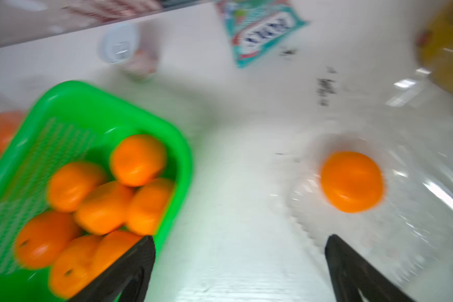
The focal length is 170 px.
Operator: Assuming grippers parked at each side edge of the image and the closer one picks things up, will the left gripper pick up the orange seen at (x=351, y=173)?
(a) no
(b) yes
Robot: a
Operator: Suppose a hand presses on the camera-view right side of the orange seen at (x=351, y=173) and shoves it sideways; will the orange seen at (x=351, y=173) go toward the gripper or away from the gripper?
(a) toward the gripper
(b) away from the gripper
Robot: a
